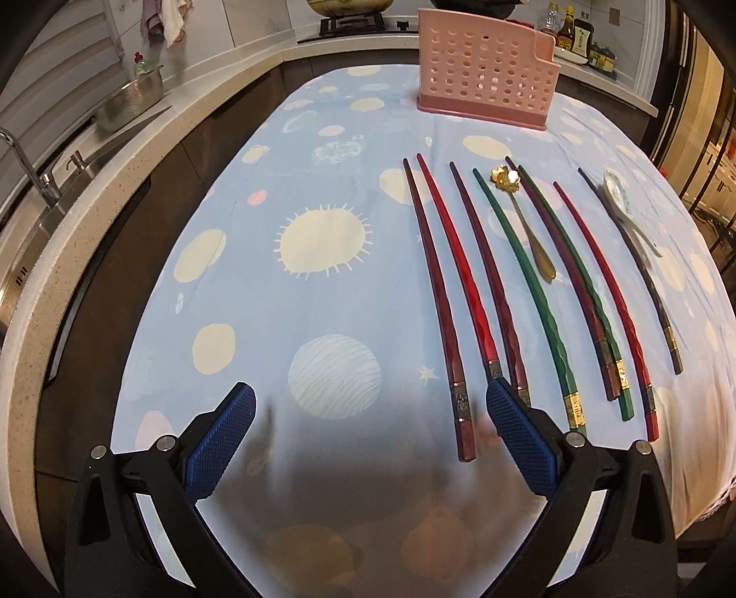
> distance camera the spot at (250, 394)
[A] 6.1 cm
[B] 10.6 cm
B
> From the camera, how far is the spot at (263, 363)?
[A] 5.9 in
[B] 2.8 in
A
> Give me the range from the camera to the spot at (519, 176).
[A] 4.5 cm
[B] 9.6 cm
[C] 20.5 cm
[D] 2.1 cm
C
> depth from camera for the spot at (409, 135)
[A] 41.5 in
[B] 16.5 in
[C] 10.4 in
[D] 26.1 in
C
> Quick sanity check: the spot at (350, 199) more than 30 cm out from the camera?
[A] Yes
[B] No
B
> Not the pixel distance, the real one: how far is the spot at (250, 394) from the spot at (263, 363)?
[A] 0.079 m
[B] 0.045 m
B
